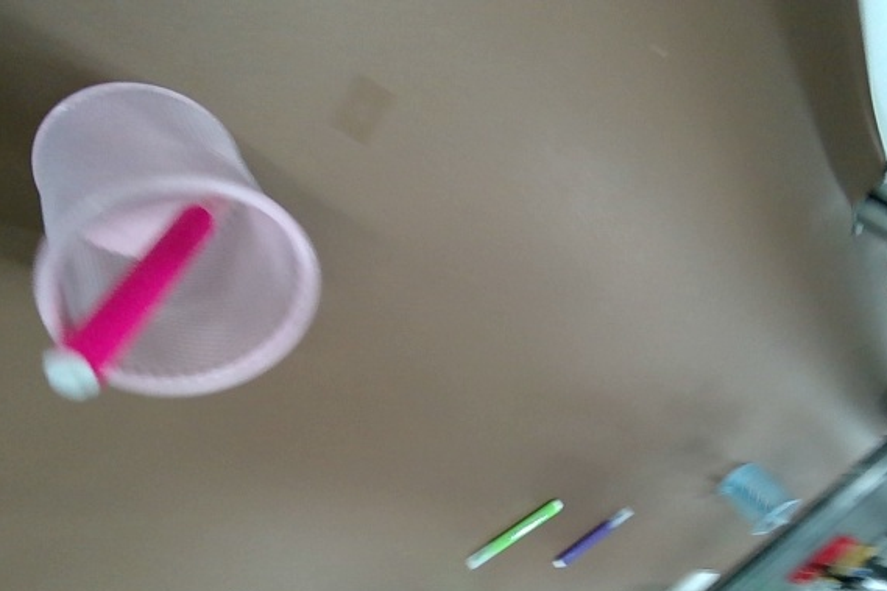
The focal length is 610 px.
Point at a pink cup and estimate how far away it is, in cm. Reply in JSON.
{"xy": [264, 203], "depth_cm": 20.7}
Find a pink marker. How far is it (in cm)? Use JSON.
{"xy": [137, 297], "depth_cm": 21.9}
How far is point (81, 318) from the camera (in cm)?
21.6
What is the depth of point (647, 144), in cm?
41.9
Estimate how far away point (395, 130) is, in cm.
32.0
